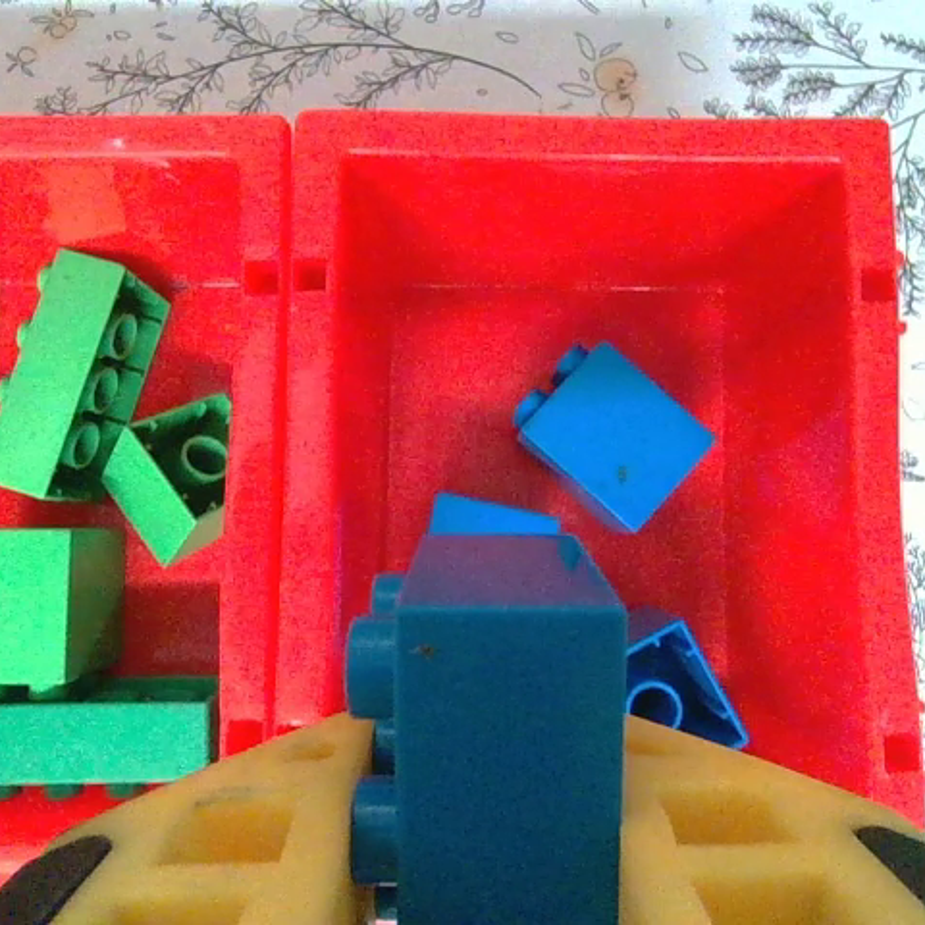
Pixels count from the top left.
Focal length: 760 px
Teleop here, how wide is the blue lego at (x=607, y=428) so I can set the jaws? 40mm
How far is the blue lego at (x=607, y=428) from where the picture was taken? 188mm
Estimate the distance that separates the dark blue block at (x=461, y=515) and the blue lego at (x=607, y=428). 42mm
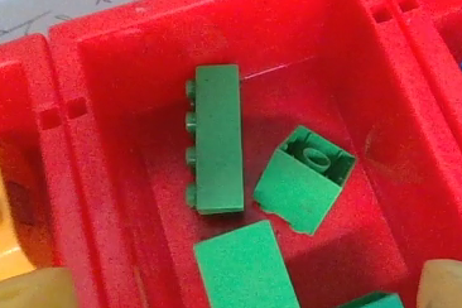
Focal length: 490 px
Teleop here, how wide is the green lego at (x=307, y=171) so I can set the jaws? 31mm
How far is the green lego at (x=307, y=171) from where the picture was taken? 203mm
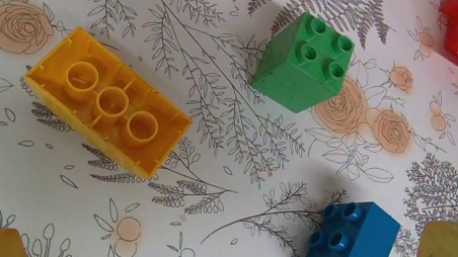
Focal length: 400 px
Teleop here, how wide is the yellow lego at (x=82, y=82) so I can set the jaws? 33mm
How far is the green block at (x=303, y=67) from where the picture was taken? 183mm
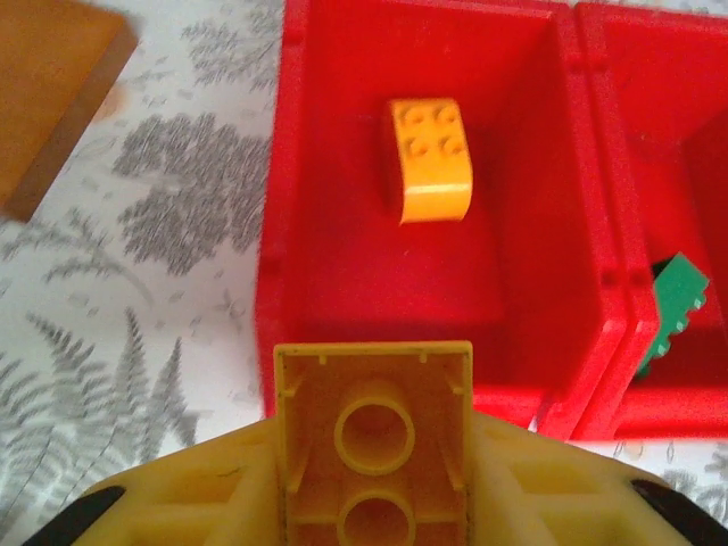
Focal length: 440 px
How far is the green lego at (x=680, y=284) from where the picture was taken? 200mm
